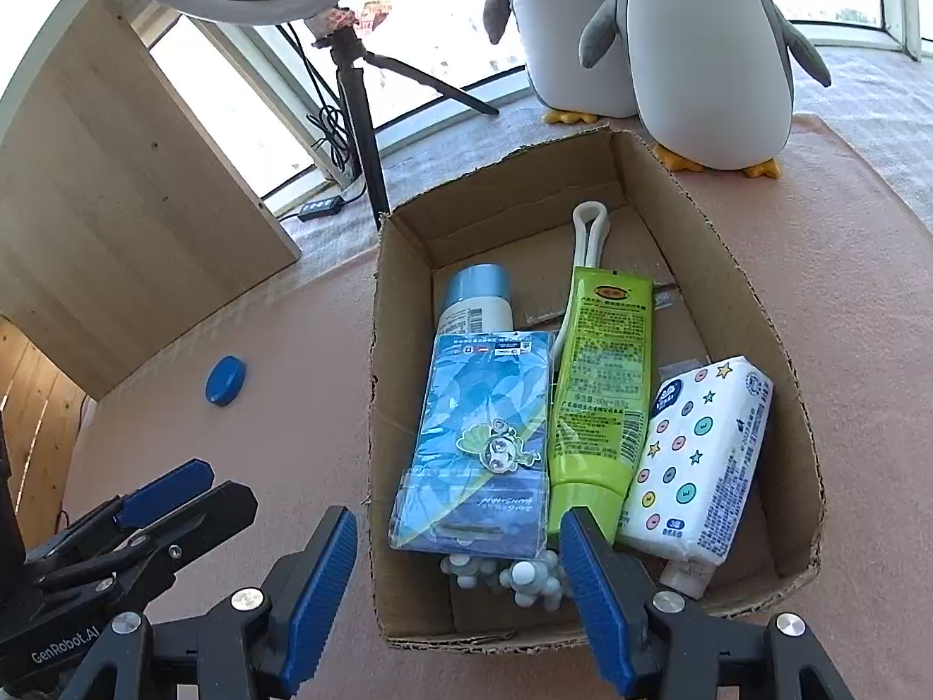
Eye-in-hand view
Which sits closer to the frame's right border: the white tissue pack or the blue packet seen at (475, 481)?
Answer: the white tissue pack
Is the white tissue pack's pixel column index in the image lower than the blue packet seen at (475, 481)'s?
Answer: no
